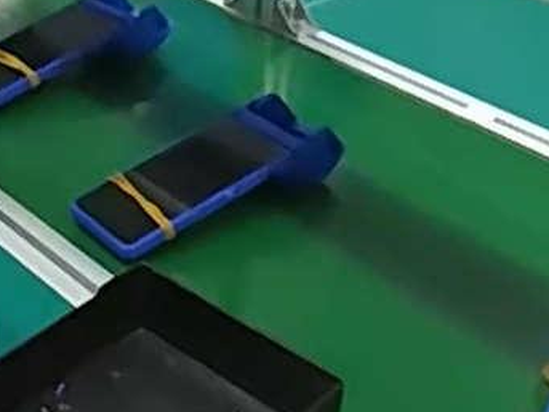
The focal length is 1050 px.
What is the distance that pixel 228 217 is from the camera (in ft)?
2.69

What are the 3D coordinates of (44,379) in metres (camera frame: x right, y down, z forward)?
(-0.138, 0.102, 0.625)

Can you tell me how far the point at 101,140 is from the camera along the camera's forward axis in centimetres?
106.0

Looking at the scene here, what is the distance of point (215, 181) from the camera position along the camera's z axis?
0.80 m

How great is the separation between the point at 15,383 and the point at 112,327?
0.242 ft

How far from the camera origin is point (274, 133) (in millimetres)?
813

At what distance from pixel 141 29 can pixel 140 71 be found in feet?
0.14

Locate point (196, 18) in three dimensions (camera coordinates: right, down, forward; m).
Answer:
(-0.093, -0.222, 1.223)

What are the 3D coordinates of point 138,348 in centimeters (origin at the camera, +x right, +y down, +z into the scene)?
(-8.8, 9.0, 67.2)

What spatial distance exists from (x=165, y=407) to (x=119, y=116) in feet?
1.58

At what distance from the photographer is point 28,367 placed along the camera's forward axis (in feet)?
2.00

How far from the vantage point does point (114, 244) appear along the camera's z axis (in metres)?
0.76

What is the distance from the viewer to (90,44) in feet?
3.30

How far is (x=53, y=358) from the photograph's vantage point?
625 millimetres

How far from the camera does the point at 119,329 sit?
0.66m
